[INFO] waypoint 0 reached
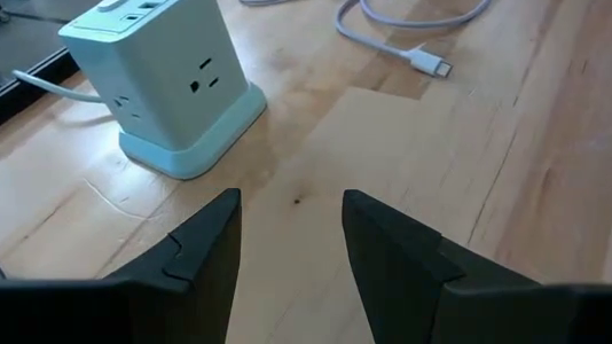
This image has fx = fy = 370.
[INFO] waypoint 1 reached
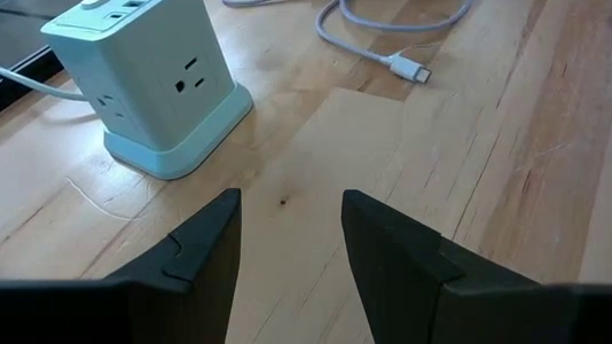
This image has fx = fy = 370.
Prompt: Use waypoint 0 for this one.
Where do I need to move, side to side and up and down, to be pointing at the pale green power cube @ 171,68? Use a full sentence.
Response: For a straight-on approach to the pale green power cube @ 171,68, shift the end effector 5.5 cm left and 2.6 cm up.

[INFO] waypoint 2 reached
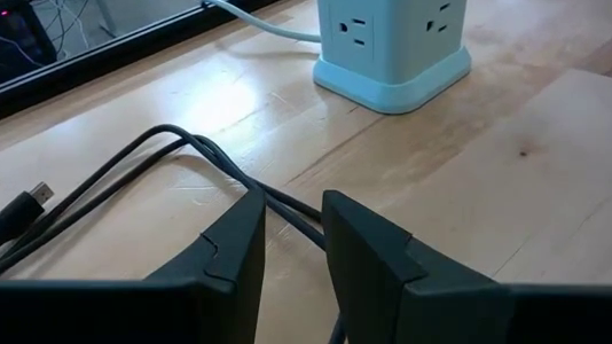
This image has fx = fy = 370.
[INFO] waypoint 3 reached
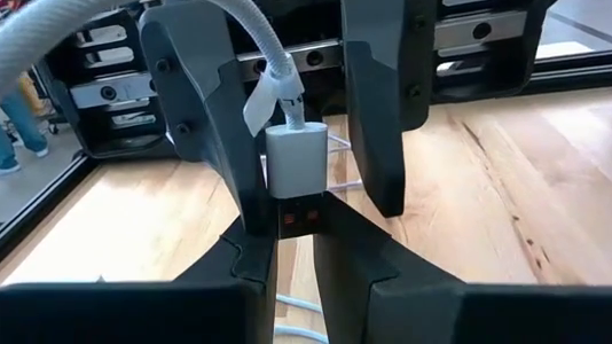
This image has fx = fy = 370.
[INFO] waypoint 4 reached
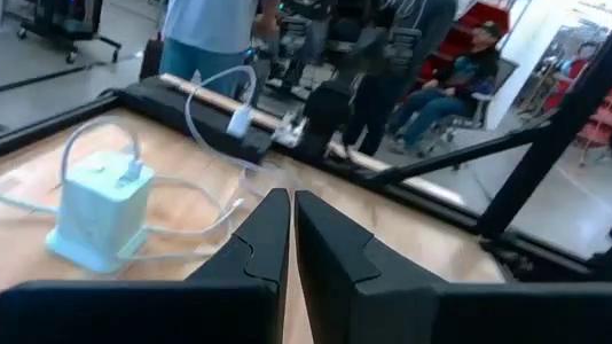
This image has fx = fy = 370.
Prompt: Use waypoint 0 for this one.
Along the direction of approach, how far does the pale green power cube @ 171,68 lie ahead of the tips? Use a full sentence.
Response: Along the gripper's pointing direction, the pale green power cube @ 171,68 lies ahead of the fingertips by 9.1 cm.

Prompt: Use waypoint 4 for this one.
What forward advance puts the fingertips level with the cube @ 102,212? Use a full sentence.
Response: The cube @ 102,212 lies ahead of the gripper tips, along the gripper axis, by 20.0 cm.

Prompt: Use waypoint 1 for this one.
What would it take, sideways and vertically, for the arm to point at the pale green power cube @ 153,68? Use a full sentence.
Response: In its own frame, the gripper should go toward the pale green power cube @ 153,68 by 6.3 cm left and 2.6 cm up.

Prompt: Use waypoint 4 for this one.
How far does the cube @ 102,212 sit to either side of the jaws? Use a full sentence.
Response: Taken left-right from the claw, the cube @ 102,212 is located 15.5 cm left.

